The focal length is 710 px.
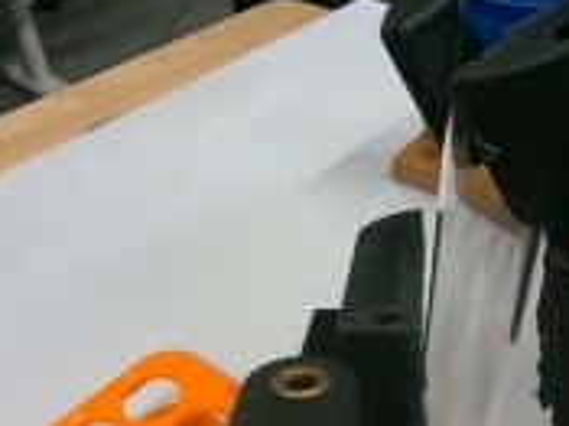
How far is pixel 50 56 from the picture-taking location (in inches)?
80.15

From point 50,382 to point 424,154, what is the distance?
8.58 inches

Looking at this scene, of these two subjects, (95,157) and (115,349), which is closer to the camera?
(115,349)

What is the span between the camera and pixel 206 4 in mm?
2264

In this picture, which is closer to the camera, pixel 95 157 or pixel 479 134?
pixel 479 134

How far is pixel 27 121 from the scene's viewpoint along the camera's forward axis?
528 millimetres

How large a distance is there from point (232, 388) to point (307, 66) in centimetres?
33.4

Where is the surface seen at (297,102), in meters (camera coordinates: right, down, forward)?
(0.011, -0.073, 0.483)

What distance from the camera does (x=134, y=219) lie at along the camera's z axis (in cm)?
39.3

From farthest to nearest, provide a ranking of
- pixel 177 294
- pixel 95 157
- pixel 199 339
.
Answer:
pixel 95 157, pixel 177 294, pixel 199 339

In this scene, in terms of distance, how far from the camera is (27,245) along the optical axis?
1.259ft

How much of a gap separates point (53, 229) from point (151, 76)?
21.1 centimetres

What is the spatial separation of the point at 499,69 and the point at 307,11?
613mm

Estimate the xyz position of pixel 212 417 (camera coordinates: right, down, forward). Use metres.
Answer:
(-0.022, 0.064, 0.227)

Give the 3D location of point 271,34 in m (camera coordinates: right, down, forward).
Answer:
(-0.008, -0.151, 0.620)

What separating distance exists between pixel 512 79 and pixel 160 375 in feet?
0.644

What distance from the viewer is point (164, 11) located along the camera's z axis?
88.46 inches

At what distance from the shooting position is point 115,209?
0.401 meters

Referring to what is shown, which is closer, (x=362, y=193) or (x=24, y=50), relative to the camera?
(x=362, y=193)

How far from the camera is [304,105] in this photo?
18.78 inches

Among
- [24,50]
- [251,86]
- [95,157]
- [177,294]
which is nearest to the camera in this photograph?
[177,294]

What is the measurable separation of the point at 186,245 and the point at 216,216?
0.087ft

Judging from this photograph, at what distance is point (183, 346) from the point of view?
317 millimetres
